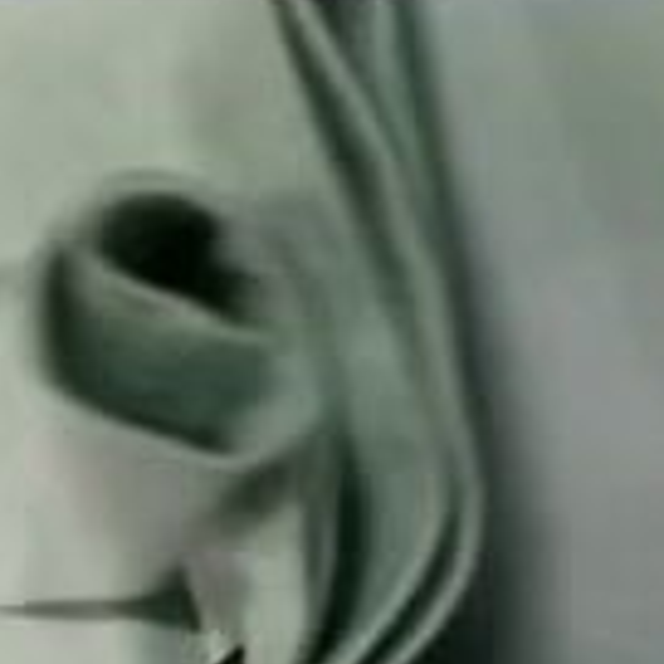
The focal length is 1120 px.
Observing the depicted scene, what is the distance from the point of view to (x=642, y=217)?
120 mm

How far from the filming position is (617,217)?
122 mm

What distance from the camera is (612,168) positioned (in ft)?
0.40

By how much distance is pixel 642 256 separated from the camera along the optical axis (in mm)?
122
